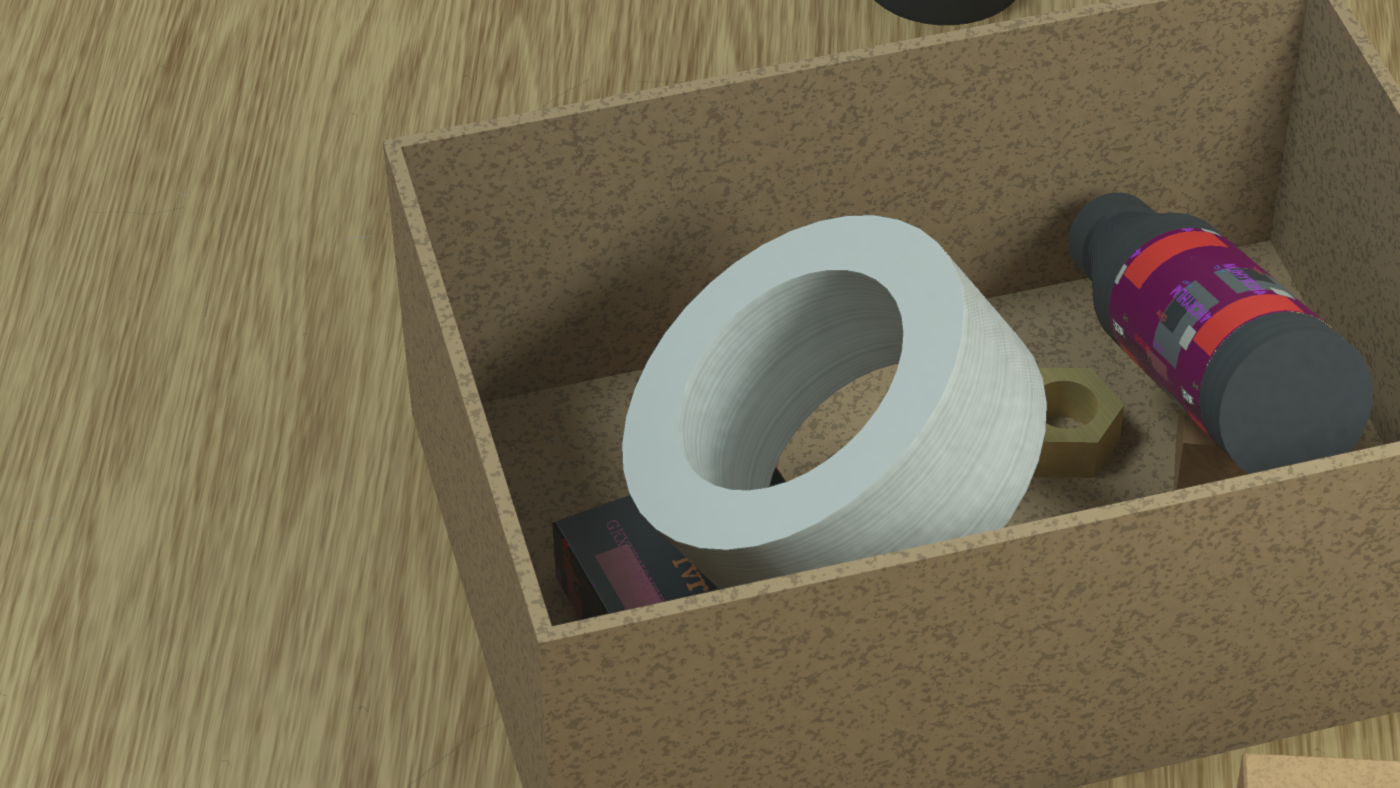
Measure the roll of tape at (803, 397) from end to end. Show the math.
True size: about 12.1 cm
Endpoints: (623, 437), (1027, 349)
Size in the image = sqrt((1027 - 623)^2 + (437 - 349)^2) = 413 px
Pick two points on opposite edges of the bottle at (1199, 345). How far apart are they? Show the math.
True size: about 4.6 cm
Endpoints: (1159, 386), (1270, 275)
Size in the image = sqrt((1270 - 1159)^2 + (386 - 275)^2) = 157 px
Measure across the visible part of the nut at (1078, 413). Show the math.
True size: about 3.6 cm
Endpoints: (1076, 477), (1081, 368)
Size in the image = sqrt((1081 - 1076)^2 + (477 - 368)^2) = 109 px
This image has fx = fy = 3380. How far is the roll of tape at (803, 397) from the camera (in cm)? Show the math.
Distance from the camera = focal length * true size / size in the image = 3380 * 12.1 / 413 = 99.0 cm
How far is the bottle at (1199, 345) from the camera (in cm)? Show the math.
Distance from the camera = focal length * true size / size in the image = 3380 * 4.6 / 157 = 99.0 cm
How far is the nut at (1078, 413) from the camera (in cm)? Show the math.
Distance from the camera = focal length * true size / size in the image = 3380 * 3.6 / 109 = 111.6 cm
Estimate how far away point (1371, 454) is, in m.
0.92
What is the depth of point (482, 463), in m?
0.92
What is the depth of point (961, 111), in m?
1.06
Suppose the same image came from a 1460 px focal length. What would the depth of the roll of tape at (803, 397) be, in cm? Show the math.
Distance from the camera = focal length * true size / size in the image = 1460 * 12.1 / 413 = 42.8 cm
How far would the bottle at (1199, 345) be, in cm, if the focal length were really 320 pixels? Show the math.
Distance from the camera = focal length * true size / size in the image = 320 * 4.6 / 157 = 9.4 cm
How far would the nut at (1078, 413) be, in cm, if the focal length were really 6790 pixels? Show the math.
Distance from the camera = focal length * true size / size in the image = 6790 * 3.6 / 109 = 224.3 cm
